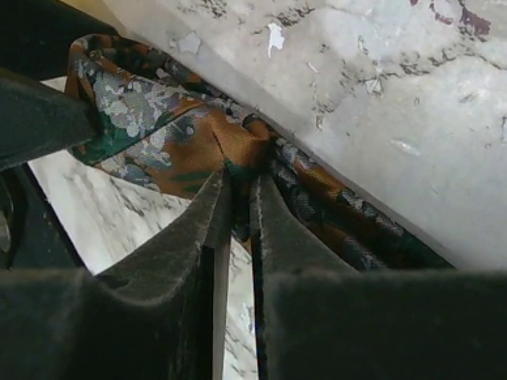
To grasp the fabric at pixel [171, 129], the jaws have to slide left.
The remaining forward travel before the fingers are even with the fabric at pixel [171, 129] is 11 millimetres.
